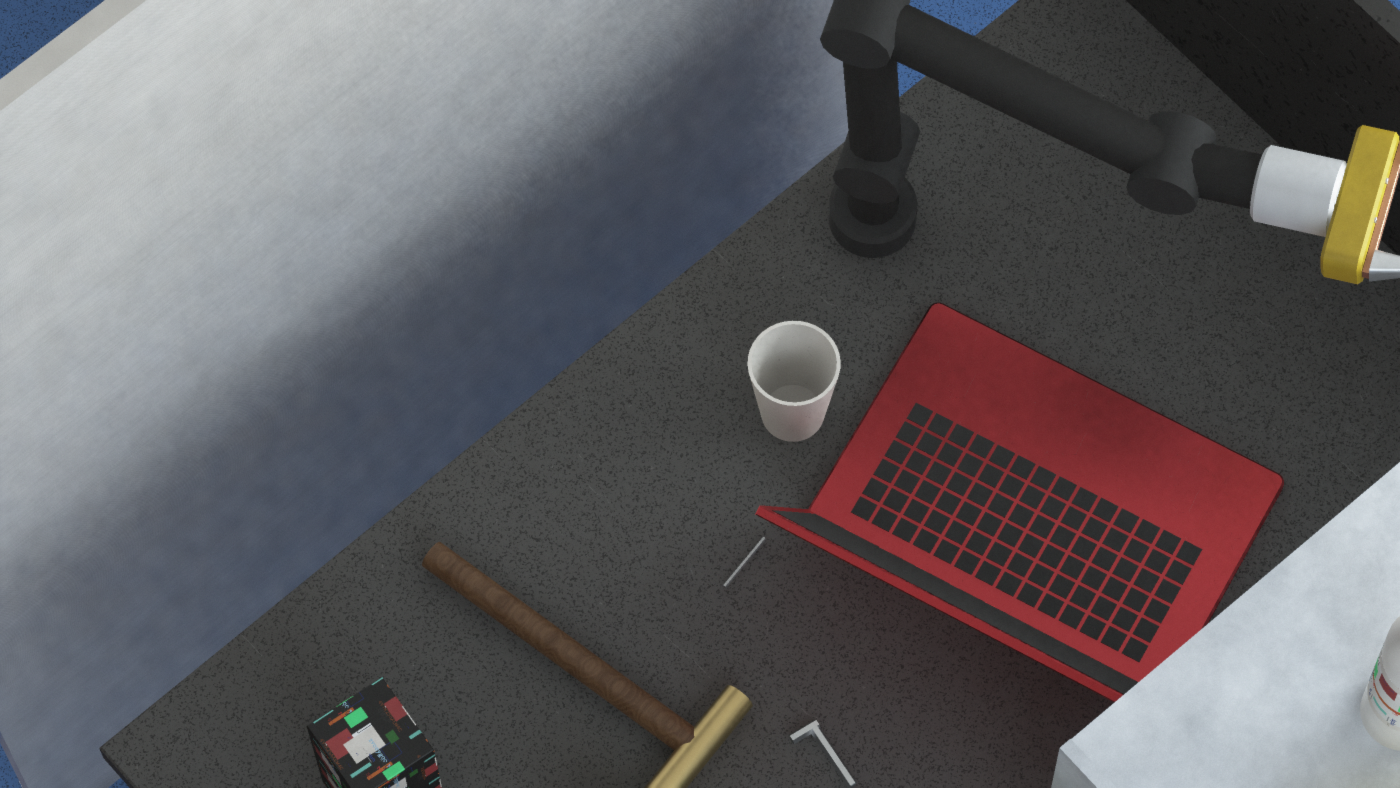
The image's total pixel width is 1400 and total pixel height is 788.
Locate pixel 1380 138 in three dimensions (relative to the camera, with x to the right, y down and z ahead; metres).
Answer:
(0.522, -0.196, 3.271)

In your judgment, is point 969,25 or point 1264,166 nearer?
point 1264,166

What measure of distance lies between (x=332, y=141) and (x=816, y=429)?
0.46 metres

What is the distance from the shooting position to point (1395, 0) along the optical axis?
4506 mm

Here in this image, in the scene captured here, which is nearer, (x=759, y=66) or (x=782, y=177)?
(x=759, y=66)

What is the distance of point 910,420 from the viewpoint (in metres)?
3.49

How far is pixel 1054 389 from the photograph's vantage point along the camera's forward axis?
3501 millimetres

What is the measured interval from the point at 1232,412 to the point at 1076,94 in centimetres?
36.6

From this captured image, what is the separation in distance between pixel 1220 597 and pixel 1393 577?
0.31 meters

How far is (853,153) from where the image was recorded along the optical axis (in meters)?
3.44

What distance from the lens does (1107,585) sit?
11.258 ft

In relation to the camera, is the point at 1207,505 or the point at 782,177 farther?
the point at 782,177

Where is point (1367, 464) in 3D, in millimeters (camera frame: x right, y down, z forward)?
(546, 58, 3485)

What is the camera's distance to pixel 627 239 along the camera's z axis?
13.428ft

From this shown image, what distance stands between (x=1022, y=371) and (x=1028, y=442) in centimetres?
6.3

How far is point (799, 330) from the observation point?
11.277 ft

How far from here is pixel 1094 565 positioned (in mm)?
3440
